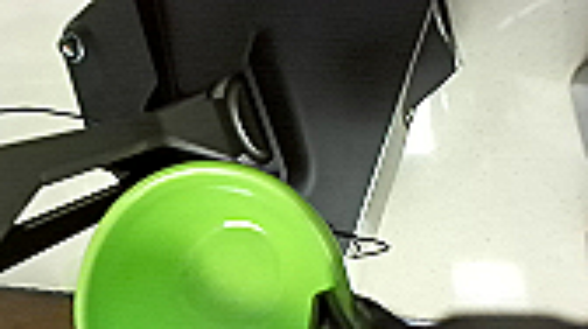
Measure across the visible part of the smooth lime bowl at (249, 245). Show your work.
True size ≈ 12.2 cm
Endpoints: (89, 245), (337, 245)
Size in pixels = 337 - 89 = 248 px
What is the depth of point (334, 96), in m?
0.405
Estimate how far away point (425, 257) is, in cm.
74.3
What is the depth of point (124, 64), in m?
0.564
